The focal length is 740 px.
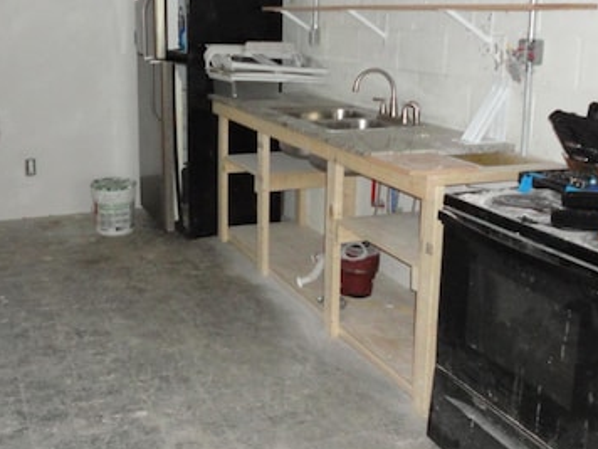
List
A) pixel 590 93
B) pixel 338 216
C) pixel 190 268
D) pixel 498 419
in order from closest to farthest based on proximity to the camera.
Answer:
1. pixel 498 419
2. pixel 590 93
3. pixel 338 216
4. pixel 190 268

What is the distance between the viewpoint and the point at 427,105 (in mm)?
3638

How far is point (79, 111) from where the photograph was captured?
204 inches

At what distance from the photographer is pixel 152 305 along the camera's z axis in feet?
12.3

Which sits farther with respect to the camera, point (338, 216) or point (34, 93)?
point (34, 93)

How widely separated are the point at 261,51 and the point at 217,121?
0.56 metres

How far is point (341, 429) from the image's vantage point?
9.02ft

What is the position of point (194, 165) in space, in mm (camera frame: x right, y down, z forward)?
(-666, -372, 4666)

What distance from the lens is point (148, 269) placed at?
4.22m

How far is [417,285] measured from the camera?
9.29ft

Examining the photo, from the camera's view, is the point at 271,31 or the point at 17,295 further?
the point at 271,31

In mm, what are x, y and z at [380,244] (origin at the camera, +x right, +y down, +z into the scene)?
(319, 76, 3056)

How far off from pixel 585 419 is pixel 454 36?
75.3 inches

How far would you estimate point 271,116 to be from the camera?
3.84 m

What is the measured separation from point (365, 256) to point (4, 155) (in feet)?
9.19

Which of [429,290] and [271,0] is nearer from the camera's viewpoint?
[429,290]

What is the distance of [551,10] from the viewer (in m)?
2.86

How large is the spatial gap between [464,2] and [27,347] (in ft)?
8.05

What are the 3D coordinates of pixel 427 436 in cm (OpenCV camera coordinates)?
(44, 73, 272)

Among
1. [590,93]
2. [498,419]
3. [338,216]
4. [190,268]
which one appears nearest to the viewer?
[498,419]

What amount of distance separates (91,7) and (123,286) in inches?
87.1

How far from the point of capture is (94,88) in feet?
17.0

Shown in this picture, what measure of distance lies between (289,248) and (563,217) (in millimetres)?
2448
